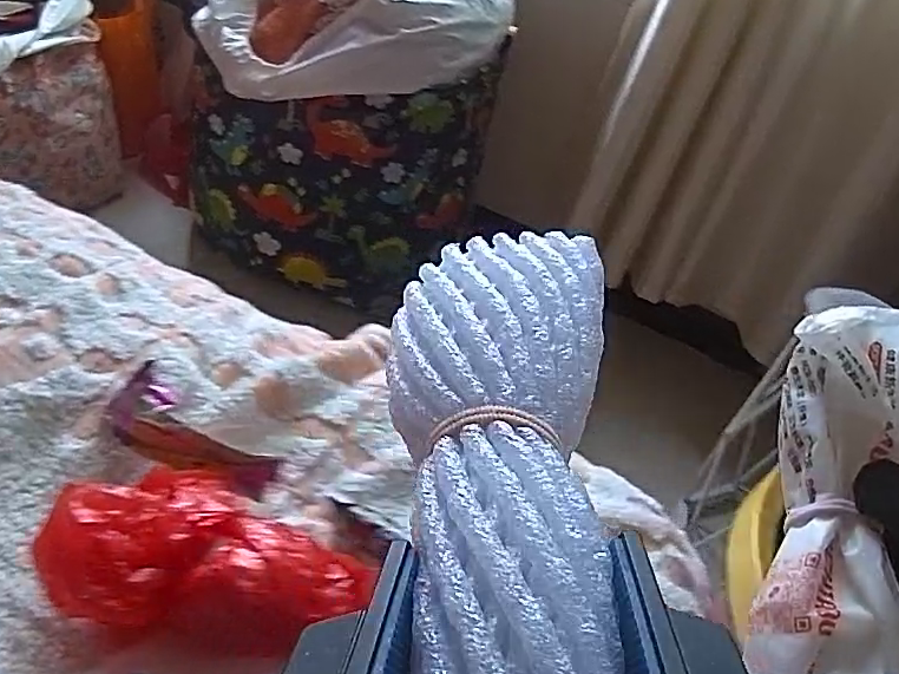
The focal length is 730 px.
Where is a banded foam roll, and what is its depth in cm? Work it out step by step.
Location: (499, 537)
Edges: (417, 549), (605, 534)
Apparent span = sqrt((605 - 417)^2 + (549 - 534)^2) = 189 px
Real span ≈ 3.1 cm
Distance from the camera = focal length * real span / apparent span = 730 * 3.1 / 189 = 12.0 cm
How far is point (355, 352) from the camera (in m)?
0.37
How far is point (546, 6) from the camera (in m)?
1.24
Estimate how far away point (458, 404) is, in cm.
14.6
